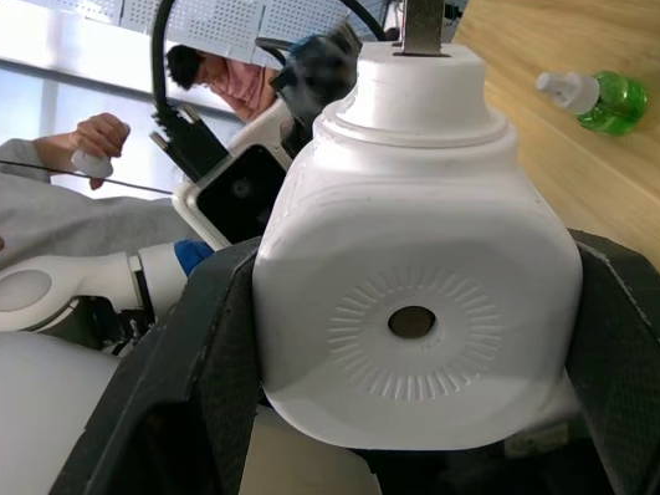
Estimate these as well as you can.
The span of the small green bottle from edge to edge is 38 millimetres.
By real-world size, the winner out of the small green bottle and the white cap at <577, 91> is the small green bottle.
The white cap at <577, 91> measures 24 millimetres across.
